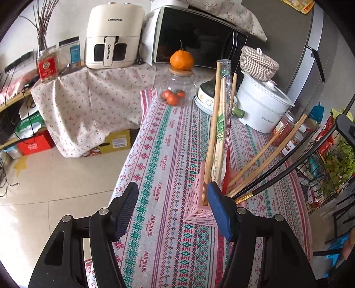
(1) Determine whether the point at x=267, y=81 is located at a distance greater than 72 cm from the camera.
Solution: no
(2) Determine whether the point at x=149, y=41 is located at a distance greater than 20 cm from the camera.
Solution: yes
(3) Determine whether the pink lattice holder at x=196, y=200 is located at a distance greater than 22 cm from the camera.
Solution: no
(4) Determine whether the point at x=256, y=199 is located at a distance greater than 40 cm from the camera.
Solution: no
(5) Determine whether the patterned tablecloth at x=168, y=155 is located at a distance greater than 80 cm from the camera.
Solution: no
